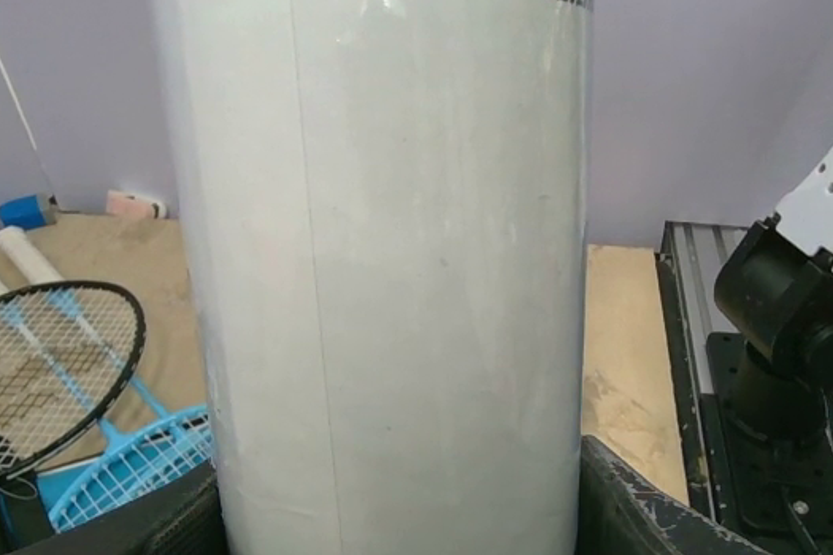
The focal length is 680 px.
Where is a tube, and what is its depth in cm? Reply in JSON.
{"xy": [400, 265], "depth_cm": 7.5}
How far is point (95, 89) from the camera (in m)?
0.74
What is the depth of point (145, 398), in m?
0.50
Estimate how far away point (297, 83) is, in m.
0.07
